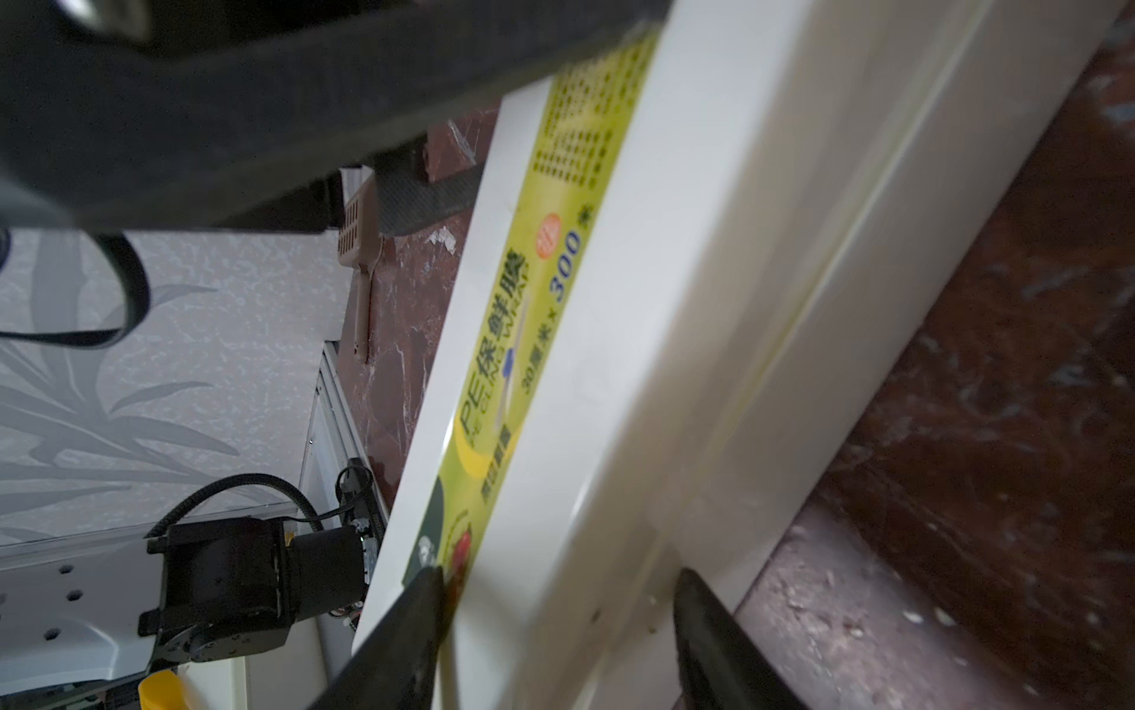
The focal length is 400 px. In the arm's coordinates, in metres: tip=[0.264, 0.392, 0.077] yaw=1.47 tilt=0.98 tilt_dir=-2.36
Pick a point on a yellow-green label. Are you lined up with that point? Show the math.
Yellow-green label: at (593, 97)
Spot straight below the gripper: (556, 585)
Offset right in the image ~ 0.032 m
Offset up in the image ~ 0.087 m
Image right, in the arm's axes = (cos(yaw), sin(yaw)) = (cos(1.47), sin(1.47)) = (0.101, 0.995)
Image up, in the arm's axes = (-sin(yaw), cos(yaw)) = (-0.995, 0.101)
Move = offset right * image right + offset up * image up = 0.032 * (0.101, 0.995) + 0.087 * (-0.995, 0.101) = (-0.083, 0.041) m
Target = tip + move = (0.264, 0.392) + (-0.083, 0.041) = (0.181, 0.433) m
Distance to move = sqrt((-0.083)**2 + 0.041**2) = 0.093 m
Lined up (within 0.02 m)? 0.093 >= 0.02, so no
